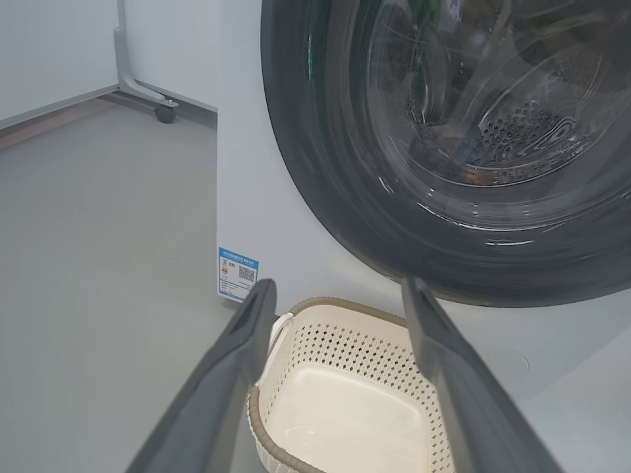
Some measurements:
In terms of distance to the camera, between point <140, 418> and point <220, 292> the larger belongs to point <220, 292>.
Point <420, 406> sits 0.460m from the camera.
In camera coordinates, point <69, 119> has a depth of 0.805m.
Looking at the small blue sticker at <237, 274> and point <171, 62>, the one further back is point <171, 62>.
The depth of point <321, 449> is 0.409m.
The distance from point <140, 418> to the small blue sticker at <237, 274> is 0.207m.
